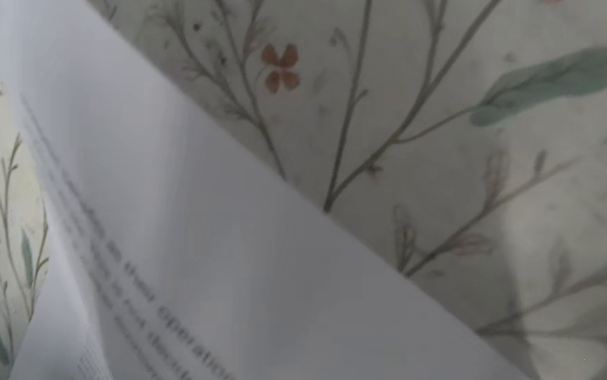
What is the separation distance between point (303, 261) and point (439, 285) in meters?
0.037

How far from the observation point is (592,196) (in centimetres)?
7.9

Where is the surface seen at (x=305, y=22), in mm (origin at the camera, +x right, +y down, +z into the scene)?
(1, -36, 104)

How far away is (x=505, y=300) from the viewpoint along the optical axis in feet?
0.307

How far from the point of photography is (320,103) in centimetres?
10.7

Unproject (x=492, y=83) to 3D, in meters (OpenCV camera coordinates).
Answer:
(0.036, -0.019, 0.084)

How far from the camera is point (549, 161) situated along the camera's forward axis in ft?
0.268

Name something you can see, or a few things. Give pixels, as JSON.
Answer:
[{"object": "paper", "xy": [275, 307]}]

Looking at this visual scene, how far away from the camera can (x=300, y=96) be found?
0.110 m

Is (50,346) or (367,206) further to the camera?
(50,346)

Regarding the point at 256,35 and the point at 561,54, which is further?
the point at 256,35

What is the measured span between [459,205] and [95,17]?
0.400 feet

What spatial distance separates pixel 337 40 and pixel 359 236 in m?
0.043

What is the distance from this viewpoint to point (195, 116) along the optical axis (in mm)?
132

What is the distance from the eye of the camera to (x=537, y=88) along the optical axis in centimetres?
8.0

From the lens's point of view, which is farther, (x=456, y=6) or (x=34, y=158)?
(x=34, y=158)

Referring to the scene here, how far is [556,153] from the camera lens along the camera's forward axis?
81 millimetres
